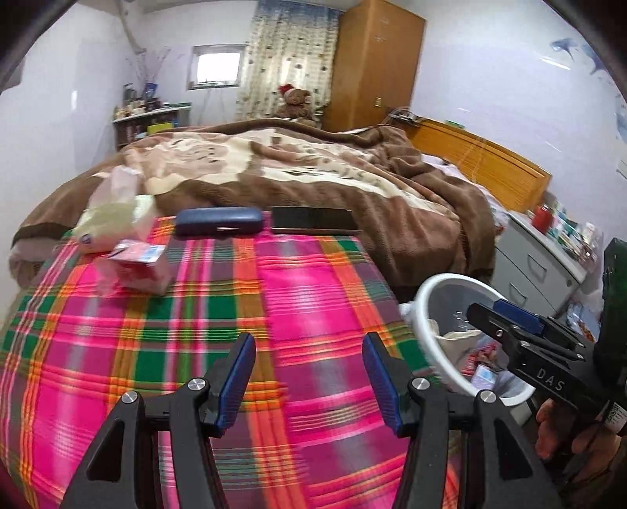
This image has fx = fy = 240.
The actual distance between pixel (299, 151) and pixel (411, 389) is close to 44.0 in.
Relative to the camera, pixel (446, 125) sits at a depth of 48.2 in.
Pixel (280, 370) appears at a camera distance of 8.0 in.
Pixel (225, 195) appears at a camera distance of 19.3 in.
